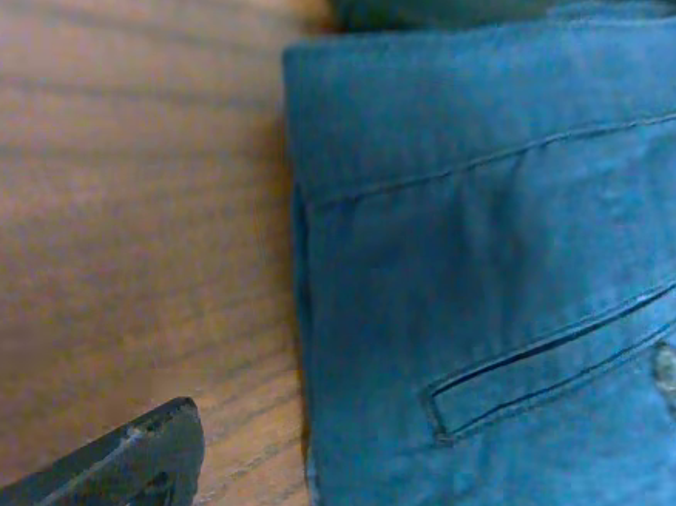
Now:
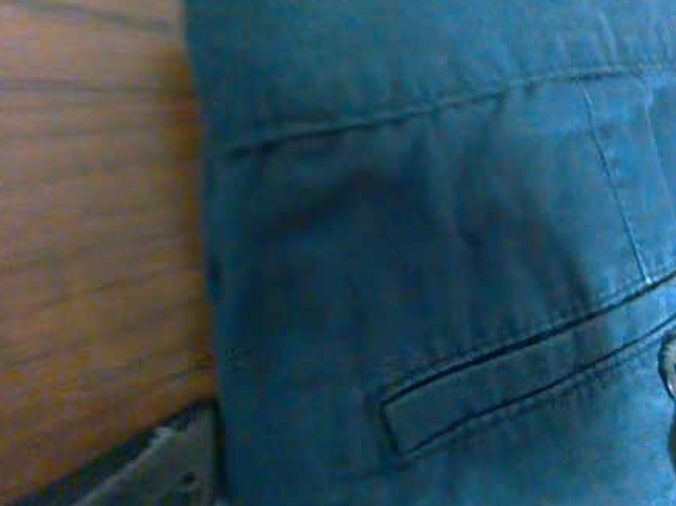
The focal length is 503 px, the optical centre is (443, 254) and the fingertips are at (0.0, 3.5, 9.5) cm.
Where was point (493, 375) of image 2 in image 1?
[518, 374]
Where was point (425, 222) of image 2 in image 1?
[463, 254]
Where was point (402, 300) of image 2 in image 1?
[446, 315]
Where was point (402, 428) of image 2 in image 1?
[448, 414]
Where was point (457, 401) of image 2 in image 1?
[490, 394]
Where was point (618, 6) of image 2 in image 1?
[616, 75]
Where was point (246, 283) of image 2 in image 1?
[329, 301]
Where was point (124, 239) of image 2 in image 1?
[237, 267]
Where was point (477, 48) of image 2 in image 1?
[501, 118]
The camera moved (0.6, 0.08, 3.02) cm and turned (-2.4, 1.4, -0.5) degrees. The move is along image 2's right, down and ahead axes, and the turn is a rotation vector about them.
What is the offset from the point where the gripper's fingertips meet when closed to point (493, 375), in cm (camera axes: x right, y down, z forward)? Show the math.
In image 1: (518, 374)
Lens distortion: small
With the camera's turn undone = (518, 374) rotated by (2.4, -1.4, 0.5) degrees = (504, 352)
Parallax in y = 352 - 375 = -23 px
Pixels from centre = 352 - 254 = 98 px
Depth = (focal length * move down - pixels from centre * move ahead) / parallax = (503 * 0.08 - 98 * 3.02) / (-23) = (40.24 - 295.96) / (-23) = -255.72 / (-23) = 11.1 cm
Right of the camera = (x - centre x) * depth / focal length = (493 - 443) * 11.1 / 503 = 1.1 cm
Down from the camera = (y - centre y) * depth / focal length = (375 - 254) * 11.1 / 503 = 2.7 cm
From the fingertips = (right, down, depth) - fingertips = (1.1, 2.7, 11.1) - (0.0, 3.5, 9.5) = (1.1, -0.8, 1.6) cm
Between the fingers? no
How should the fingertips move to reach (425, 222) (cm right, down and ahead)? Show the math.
In image 1: (463, 254)
Lens distortion: small
With the camera's turn undone = (463, 254) rotated by (2.4, -1.4, 0.5) degrees = (451, 233)
Parallax in x = 451 - 425 = 26 px
Pixels from centre = 451 - 443 = 8 px
Depth = (focal length * move right - pixels from centre * move ahead) / parallax = (503 * 0.6 - 8 * 3.02) / 26 = (301.8 - 24.16) / 26 = 277.64 / 26 = 10.7 cm
Right of the camera = (x - centre x) * depth / focal length = (425 - 443) * 10.7 / 503 = -0.4 cm
Down from the camera = (y - centre y) * depth / focal length = (222 - 254) * 10.7 / 503 = -0.7 cm
From the fingertips = (right, down, depth) - fingertips = (-0.4, -0.7, 10.7) - (0.0, 3.5, 9.5) = (-0.4, -4.2, 1.2) cm
Between the fingers? no
